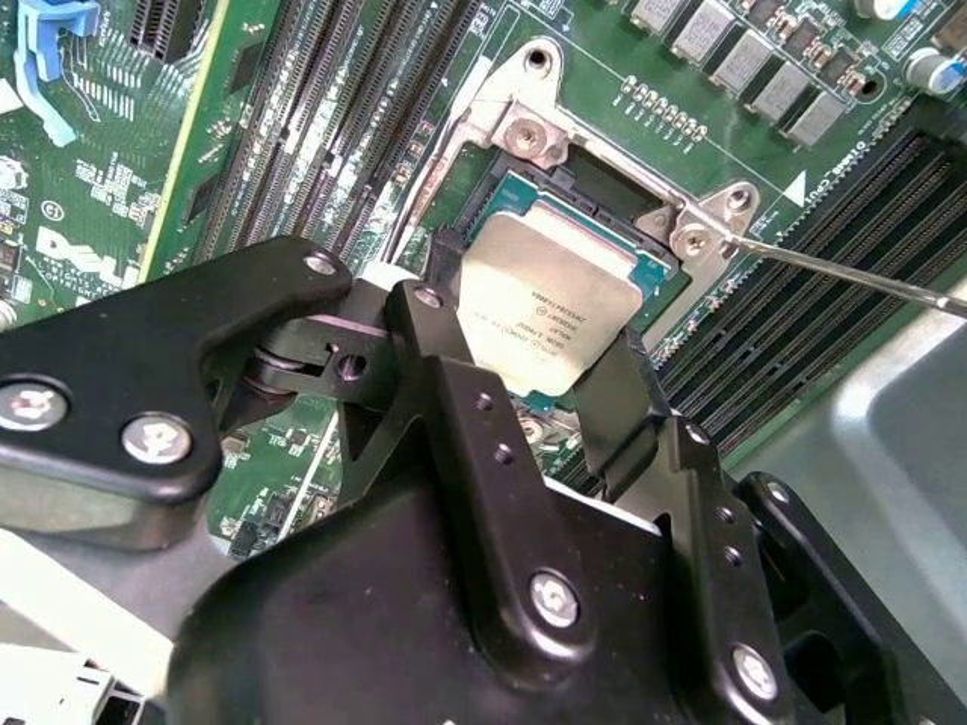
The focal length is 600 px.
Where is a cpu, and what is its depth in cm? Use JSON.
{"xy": [547, 301], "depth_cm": 14.5}
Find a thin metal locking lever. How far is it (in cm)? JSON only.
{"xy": [848, 274], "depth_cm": 10.8}
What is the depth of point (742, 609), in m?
0.079
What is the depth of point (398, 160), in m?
0.133
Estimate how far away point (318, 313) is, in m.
0.102
